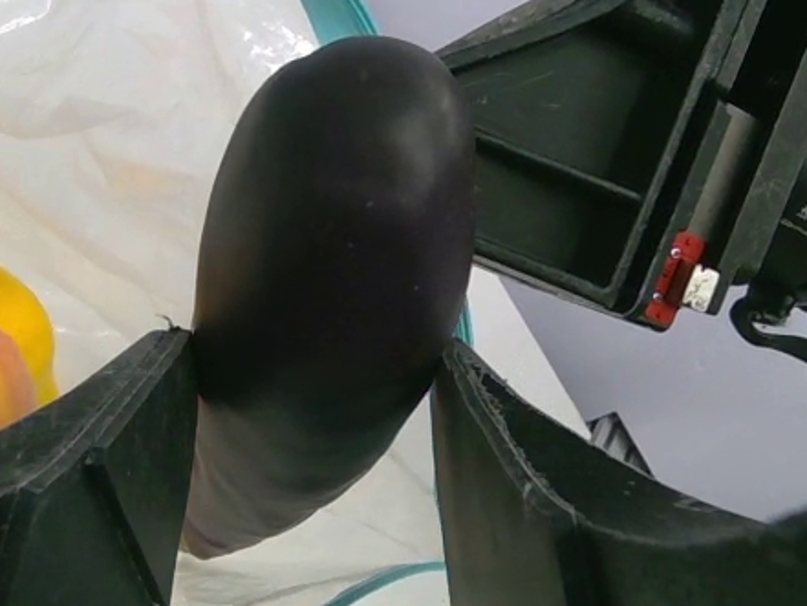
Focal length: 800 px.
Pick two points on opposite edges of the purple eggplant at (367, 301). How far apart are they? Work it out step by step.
Real span ≈ 4.4 cm
Edge pixels: (196, 291), (461, 307)
Apparent span = sqrt((461 - 196)^2 + (307 - 291)^2) = 265 px
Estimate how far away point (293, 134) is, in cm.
11.3
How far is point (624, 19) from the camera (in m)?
0.168
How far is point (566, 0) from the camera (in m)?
0.176
